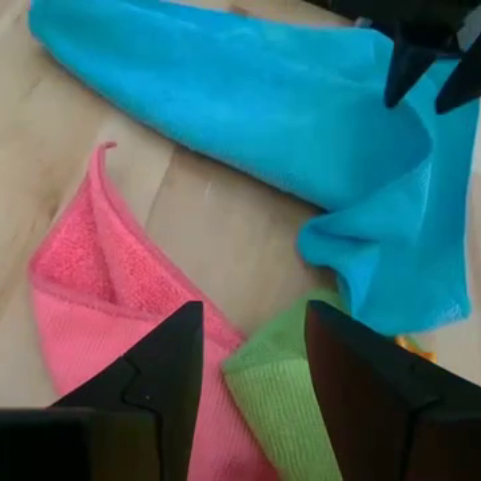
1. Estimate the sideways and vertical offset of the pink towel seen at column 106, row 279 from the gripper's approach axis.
The sideways and vertical offset from the gripper's axis to the pink towel seen at column 106, row 279 is 6.5 cm to the left and 3.4 cm down.
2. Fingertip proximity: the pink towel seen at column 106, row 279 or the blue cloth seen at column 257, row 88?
The pink towel — that one's closer.
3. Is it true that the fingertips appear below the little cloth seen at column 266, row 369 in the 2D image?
No.
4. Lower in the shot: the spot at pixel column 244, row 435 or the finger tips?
In the shot, the spot at pixel column 244, row 435 appears lower than the finger tips.
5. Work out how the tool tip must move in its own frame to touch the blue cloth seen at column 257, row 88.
The hand-frame displacement from the fingertips to the blue cloth seen at column 257, row 88 is 1.3 cm to the right, 5.1 cm up and 20.0 cm forward.
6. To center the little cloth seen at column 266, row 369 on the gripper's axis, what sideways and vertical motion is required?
It needs 0.8 cm to the right and 5.4 cm down.
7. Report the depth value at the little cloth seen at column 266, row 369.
It's 17.7 cm away.
